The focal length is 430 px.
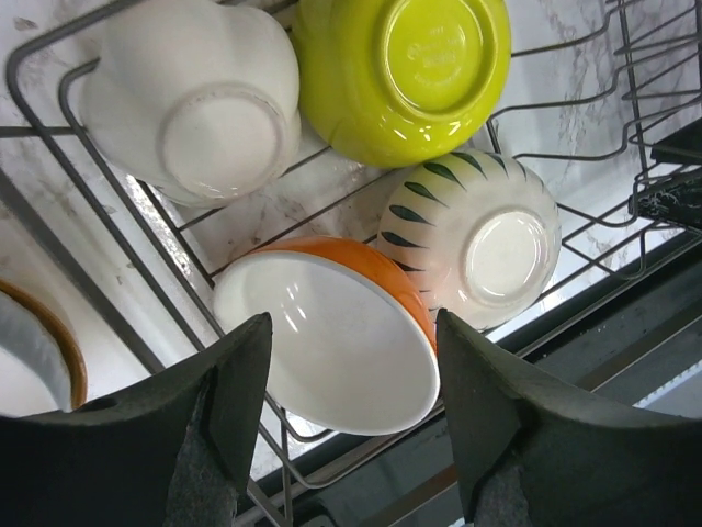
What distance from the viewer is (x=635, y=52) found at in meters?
0.304

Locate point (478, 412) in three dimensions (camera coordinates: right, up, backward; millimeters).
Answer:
(27, -33, -96)

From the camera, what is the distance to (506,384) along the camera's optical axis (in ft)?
0.270

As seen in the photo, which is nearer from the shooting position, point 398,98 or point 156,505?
point 156,505

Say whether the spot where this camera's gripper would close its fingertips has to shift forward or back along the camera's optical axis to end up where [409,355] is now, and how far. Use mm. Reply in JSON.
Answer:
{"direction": "forward", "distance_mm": 50}

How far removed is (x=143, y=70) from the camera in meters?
0.166

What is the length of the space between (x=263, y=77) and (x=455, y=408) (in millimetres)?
148

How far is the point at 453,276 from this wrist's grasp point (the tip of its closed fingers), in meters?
0.093

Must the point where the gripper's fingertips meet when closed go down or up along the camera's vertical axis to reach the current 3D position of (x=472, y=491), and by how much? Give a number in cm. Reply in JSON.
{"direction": "down", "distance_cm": 3.5}

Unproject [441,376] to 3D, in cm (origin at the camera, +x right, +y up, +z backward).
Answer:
(2.7, -3.6, -13.8)

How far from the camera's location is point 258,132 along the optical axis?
0.182 m

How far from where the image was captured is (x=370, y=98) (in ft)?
0.623

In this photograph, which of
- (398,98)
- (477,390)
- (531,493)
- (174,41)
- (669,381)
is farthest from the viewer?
(669,381)

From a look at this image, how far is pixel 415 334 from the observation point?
18.4 cm

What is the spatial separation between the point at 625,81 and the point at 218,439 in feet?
1.169

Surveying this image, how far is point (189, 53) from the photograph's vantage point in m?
0.169

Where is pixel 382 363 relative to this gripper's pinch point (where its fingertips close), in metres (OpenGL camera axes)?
(0.014, -0.032, -0.070)

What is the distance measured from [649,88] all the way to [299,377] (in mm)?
326

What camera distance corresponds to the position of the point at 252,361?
0.396ft

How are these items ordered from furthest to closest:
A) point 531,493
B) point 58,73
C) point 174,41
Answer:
point 58,73, point 174,41, point 531,493

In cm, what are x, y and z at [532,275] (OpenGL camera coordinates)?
(9.7, -0.5, -23.7)

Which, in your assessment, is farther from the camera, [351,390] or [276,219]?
[276,219]

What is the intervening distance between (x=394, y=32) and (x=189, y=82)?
0.086 meters

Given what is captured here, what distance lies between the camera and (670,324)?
40.0cm

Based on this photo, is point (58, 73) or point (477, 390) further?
point (58, 73)

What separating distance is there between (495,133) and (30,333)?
0.841 ft

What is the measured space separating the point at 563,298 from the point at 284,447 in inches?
9.92
